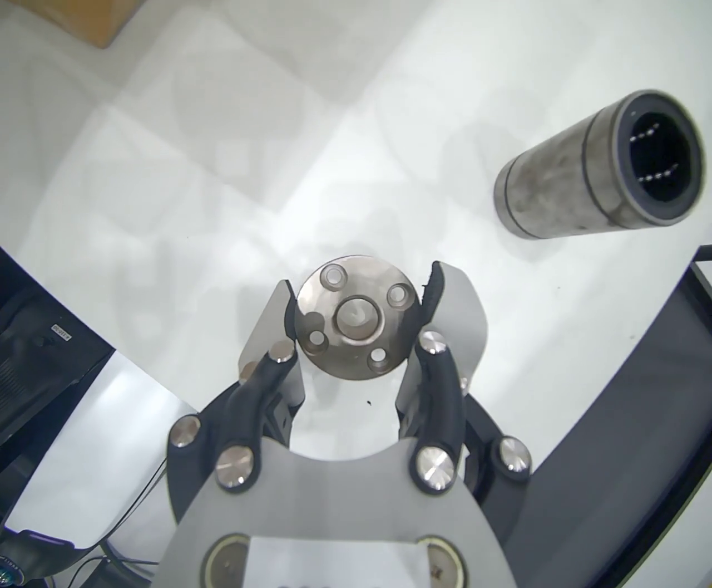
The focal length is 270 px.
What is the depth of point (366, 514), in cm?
5.1
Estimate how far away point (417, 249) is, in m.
0.152
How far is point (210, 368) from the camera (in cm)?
15.1
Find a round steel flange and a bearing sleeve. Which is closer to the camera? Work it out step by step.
Round steel flange: pixel (356, 317), depth ≈ 11.0 cm
Bearing sleeve: pixel (597, 163), depth ≈ 9.0 cm
Comparison: 9.0 < 11.0
Closer: bearing sleeve
